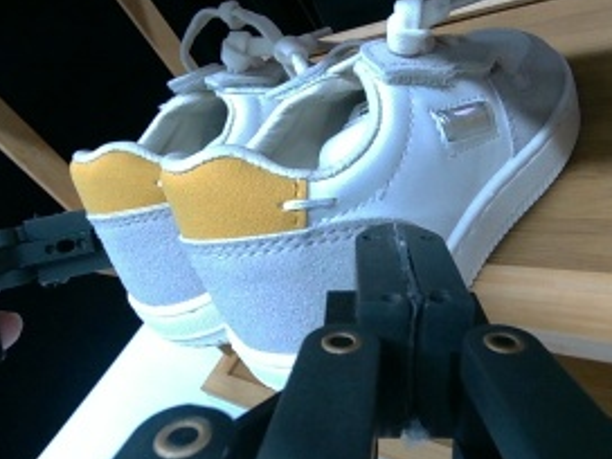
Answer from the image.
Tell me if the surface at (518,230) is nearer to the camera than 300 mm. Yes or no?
Yes.
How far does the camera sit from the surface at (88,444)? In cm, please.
Roughly 47.0 cm from the viewpoint.
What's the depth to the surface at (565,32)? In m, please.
Looks like 0.220 m.
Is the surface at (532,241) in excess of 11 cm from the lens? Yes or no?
Yes.
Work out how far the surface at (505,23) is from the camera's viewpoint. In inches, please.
About 10.0 in from the camera.
